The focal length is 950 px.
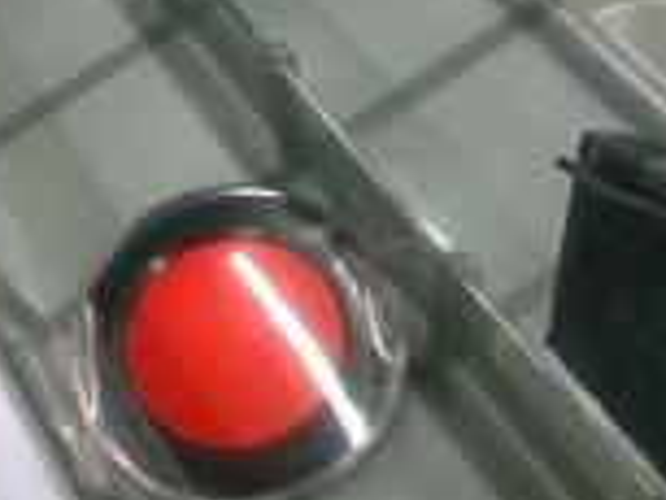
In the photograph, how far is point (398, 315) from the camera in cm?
17.6

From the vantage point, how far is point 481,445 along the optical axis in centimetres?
17.2

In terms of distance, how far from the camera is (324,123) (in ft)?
0.52

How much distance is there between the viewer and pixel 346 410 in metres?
0.17

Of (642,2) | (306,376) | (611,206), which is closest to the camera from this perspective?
(611,206)

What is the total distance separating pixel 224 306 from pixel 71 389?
35mm

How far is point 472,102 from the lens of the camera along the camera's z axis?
200 millimetres

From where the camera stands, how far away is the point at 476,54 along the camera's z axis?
204 mm

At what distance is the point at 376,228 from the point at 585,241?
2.80 inches

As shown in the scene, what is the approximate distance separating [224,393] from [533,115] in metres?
0.08

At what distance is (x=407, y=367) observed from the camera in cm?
17.7

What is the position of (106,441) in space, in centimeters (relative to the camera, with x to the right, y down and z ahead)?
(-4.2, 3.5, 17.2)

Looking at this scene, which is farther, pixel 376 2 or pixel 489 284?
pixel 376 2

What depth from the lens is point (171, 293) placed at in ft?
0.58

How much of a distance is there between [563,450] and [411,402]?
0.086 ft

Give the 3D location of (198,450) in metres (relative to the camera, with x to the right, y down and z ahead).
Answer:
(-0.024, 0.035, 0.166)

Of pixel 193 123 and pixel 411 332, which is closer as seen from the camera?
pixel 411 332
